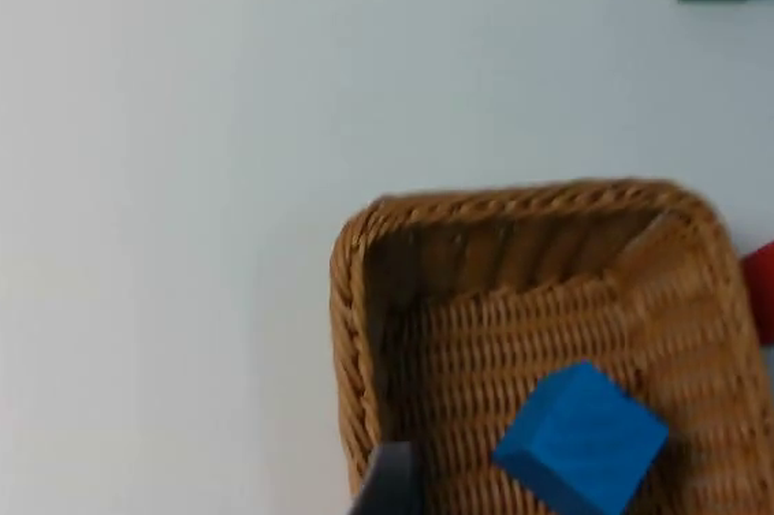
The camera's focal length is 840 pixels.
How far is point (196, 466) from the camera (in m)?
0.393
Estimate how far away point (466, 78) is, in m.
0.488
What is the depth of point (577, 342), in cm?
44.1
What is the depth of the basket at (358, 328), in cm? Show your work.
Real span ~ 20.3 cm
Edge pixels: (335, 375), (767, 375)
Span in the image = 767 - 335 = 432 px
Depth = focal length * real span / span in the image = 840 * 20.3 / 432 = 39.5 cm
